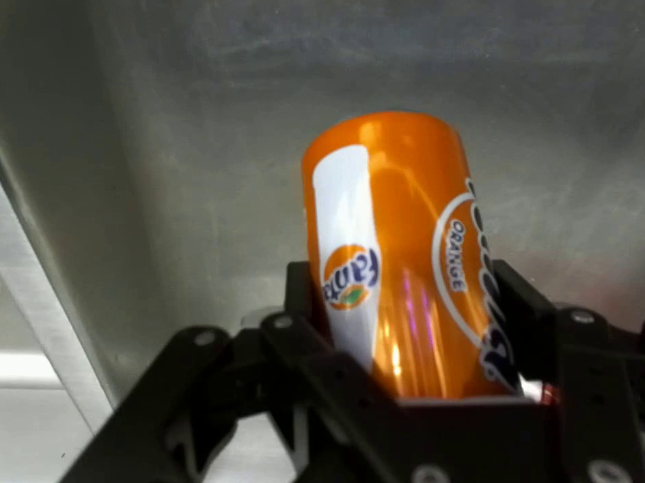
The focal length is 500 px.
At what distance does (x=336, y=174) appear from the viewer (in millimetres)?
152

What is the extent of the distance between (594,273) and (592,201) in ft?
0.218

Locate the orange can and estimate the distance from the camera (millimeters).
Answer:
[404,207], 141 millimeters

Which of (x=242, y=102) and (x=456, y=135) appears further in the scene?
(x=242, y=102)

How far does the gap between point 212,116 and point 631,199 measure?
275mm

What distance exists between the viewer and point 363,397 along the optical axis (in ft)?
0.290

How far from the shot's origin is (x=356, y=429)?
81mm

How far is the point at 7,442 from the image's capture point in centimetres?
43.1

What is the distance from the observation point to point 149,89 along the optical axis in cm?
28.4

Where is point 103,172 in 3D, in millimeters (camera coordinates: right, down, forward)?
(-117, -37, 262)

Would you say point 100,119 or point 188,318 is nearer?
point 100,119

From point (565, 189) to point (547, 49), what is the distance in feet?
0.339

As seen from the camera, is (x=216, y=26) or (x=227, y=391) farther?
(x=216, y=26)

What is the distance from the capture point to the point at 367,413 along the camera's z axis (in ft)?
0.276

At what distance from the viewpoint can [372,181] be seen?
0.145m

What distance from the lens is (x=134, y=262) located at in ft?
1.029

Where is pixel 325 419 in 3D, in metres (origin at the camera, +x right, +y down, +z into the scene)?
(0.000, 0.032, 0.090)
